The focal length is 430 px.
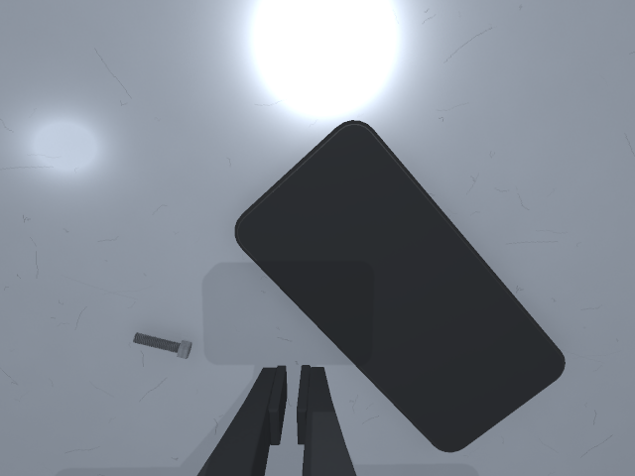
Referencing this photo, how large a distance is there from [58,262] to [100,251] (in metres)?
0.021

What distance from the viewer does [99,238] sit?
19.6 centimetres

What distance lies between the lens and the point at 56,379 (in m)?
0.212

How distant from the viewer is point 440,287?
195 millimetres

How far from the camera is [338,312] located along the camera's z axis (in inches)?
7.75

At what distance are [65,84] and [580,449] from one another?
30.0 cm

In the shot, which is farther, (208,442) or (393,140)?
(208,442)

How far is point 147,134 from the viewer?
186mm

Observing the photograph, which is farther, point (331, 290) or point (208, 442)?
point (208, 442)

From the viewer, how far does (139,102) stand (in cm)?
18.3

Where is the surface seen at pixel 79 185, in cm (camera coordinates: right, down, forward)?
(-10.5, -2.3, 19.1)

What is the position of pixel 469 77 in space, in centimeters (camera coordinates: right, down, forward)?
(6.4, -6.7, 18.3)

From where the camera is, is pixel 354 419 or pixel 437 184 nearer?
pixel 437 184

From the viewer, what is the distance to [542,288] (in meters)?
0.204

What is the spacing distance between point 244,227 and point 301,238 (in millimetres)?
25

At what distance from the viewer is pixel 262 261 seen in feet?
0.627

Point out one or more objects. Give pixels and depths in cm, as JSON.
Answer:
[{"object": "bolt", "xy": [165, 344], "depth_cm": 20.2}, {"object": "phone", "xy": [398, 288], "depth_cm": 19.5}]

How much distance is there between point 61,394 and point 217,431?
7.9cm
